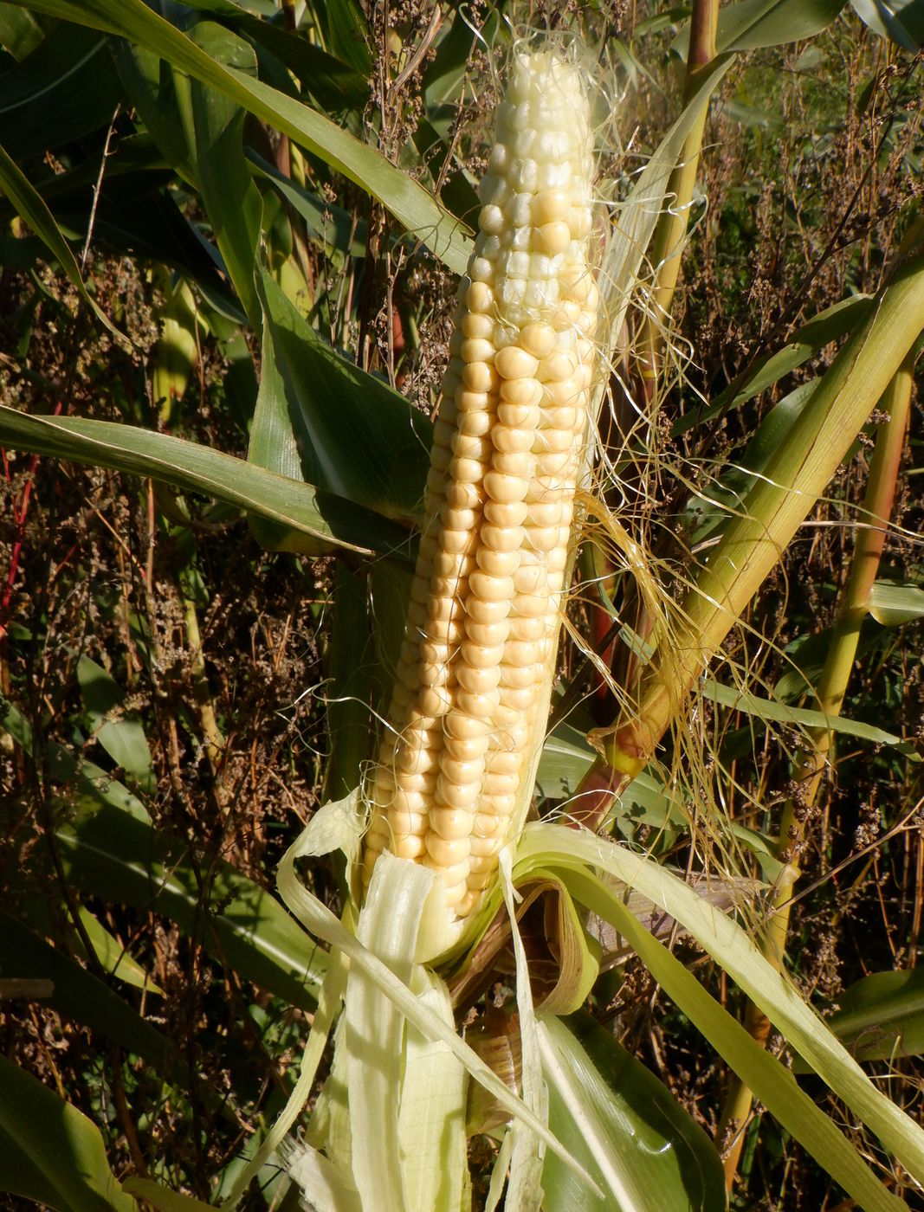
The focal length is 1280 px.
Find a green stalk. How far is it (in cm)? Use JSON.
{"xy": [829, 705], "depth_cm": 38.9}
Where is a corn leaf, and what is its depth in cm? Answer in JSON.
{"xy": [196, 902], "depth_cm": 40.6}
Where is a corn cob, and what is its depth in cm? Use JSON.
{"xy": [496, 505], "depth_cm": 26.6}
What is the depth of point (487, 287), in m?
0.259
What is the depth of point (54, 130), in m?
0.385
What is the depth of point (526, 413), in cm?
26.1
